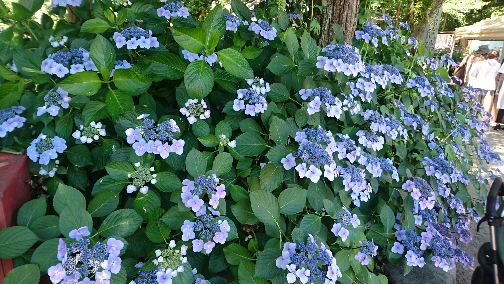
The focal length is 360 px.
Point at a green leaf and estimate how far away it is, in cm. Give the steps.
Location: (120, 223)
Edges: (98, 231), (141, 216)
Span in pixels = √((141 - 98)² + (231 - 216)²) = 46 px
Real span ≈ 11.9 cm
Distance from the camera = focal length × real span / span in pixels = 360 × 11.9 / 46 = 93.1 cm
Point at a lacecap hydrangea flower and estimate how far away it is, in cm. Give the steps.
Location: (154, 138)
Edges: (125, 133), (184, 142)
Span in pixels = √((184 - 125)² + (142 - 133)²) = 60 px
Real span ≈ 16.1 cm
Distance from the camera = focal length × real span / span in pixels = 360 × 16.1 / 60 = 96.6 cm
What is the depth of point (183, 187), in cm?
96.0
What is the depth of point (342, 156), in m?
1.114
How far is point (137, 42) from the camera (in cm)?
107.1
